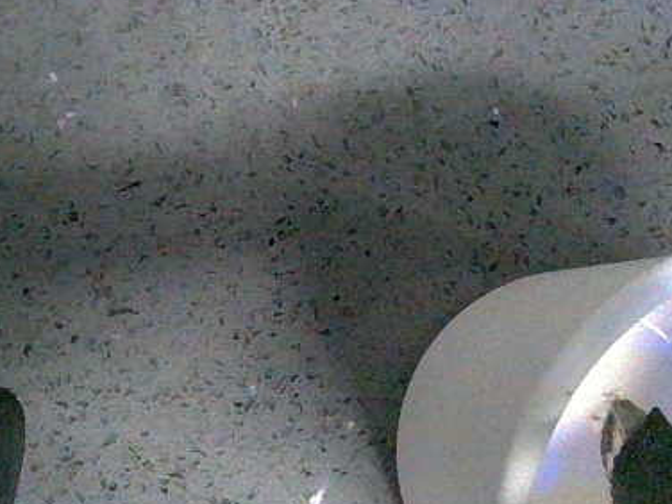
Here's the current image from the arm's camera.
spatial distance the surface at (347, 417) to the surface at (95, 283) (m): 0.07
the surface at (347, 417) depth (from camera) (m): 0.17
the surface at (158, 124) distance to camera (m): 0.17
distance from camera to the surface at (95, 283) (m): 0.17
the surface at (326, 497) distance from viewpoint (m): 0.17
